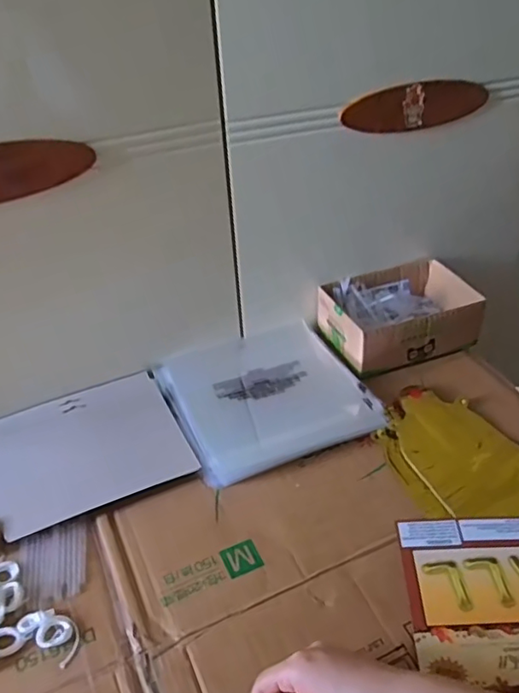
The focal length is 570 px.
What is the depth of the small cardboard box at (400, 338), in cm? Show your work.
Endpoints: (323, 337), (483, 296)
Actual span ≈ 21.7 cm
Span in the image = √((483 - 323)² + (337 - 296)²) = 165 px
Distance from the camera = focal length × actual span / span in the image = 570 × 21.7 / 165 = 75.0 cm
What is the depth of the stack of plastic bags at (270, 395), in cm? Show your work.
Endpoints: (179, 427), (347, 367)
Actual span ≈ 21.3 cm
Span in the image = √((347 - 179)² + (427 - 367)²) = 178 px
Distance from the camera = focal length × actual span / span in the image = 570 × 21.3 / 178 = 68.2 cm
